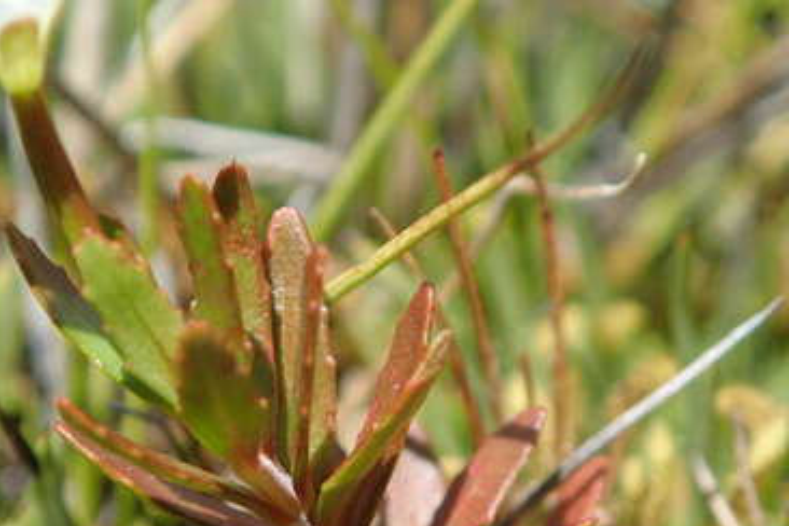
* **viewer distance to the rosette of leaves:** 7.7 cm
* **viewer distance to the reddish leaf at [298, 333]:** 7.7 cm
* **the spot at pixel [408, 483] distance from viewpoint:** 9.0 cm
